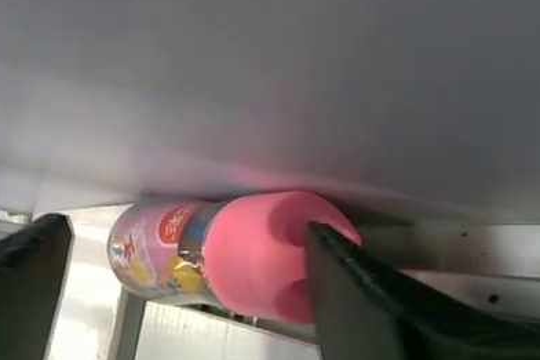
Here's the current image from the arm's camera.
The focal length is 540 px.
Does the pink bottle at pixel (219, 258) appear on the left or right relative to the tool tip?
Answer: right
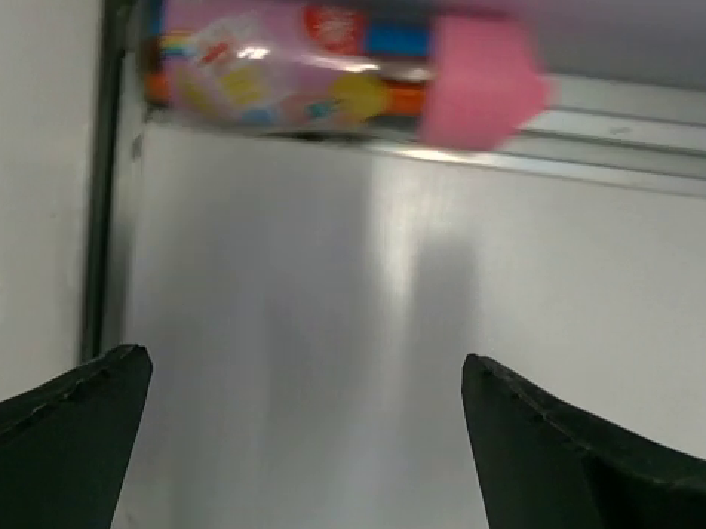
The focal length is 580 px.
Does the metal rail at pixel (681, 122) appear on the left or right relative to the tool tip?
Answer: right
